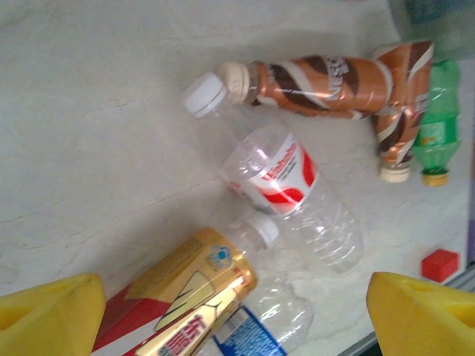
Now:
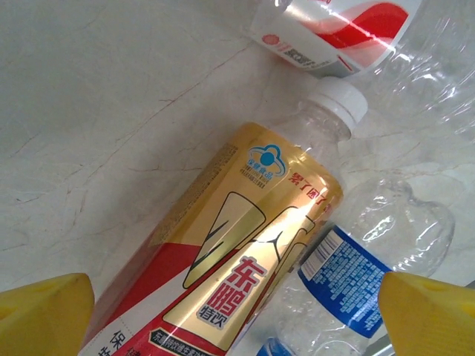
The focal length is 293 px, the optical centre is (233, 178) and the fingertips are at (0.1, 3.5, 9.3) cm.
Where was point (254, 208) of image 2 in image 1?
[209, 283]
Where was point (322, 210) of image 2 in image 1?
[245, 291]
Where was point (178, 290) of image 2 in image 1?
[150, 332]
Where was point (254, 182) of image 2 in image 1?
[212, 267]
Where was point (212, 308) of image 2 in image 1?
[168, 348]
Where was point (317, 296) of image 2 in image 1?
[226, 354]
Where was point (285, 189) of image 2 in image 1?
[229, 275]
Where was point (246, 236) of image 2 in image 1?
[200, 301]
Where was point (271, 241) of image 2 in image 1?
[214, 306]
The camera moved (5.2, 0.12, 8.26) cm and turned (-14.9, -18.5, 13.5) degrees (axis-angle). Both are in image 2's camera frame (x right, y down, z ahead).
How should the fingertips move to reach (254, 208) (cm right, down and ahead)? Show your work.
In image 1: (209, 283)
Lens distortion: small
With the camera's turn undone = (209, 283) rotated by (14.9, 18.5, -13.5) degrees = (320, 196)
Shift in x = 320 − 254 = 66 px
Pixels from centre = 320 − 233 = 87 px
Depth = (focal length × move right − pixels from centre × move ahead) / shift = (293 × 5.2 − 87 × 8.26) / 66 = (1523.6 − 718.62) / 66 = 804.98 / 66 = 12.2 cm
Right of the camera = (x − centre x) × depth / focal length = (254 − 233) × 12.2 / 293 = 0.9 cm
Down from the camera = (y − centre y) × depth / focal length = (208 − 178) × 12.2 / 293 = 1.2 cm
From the fingertips = (right, down, depth) − fingertips = (0.9, 1.2, 12.2) − (0.1, 3.5, 9.3) = (0.8, -2.3, 2.9) cm
If I closed now, would that point be between the fingertips? no
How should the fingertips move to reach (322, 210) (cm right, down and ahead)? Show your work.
In image 1: (245, 291)
Lens distortion: small
With the camera's turn undone = (245, 291) rotated by (14.9, 18.5, -13.5) degrees = (359, 198)
Shift in x = 359 − 322 = 37 px
Pixels from centre = 359 − 233 = 126 px
Depth = (focal length × move right − pixels from centre × move ahead) / shift = (293 × 5.2 − 126 × 8.26) / 37 = (1523.6 − 1040.76) / 37 = 482.84 / 37 = 13.0 cm
Right of the camera = (x − centre x) × depth / focal length = (322 − 233) × 13.0 / 293 = 3.9 cm
Down from the camera = (y − centre y) × depth / focal length = (210 − 178) × 13.0 / 293 = 1.4 cm
From the fingertips = (right, down, depth) − fingertips = (3.9, 1.4, 13.0) − (0.1, 3.5, 9.3) = (3.8, -2.1, 3.7) cm
If I closed now, would that point be between the fingertips? no
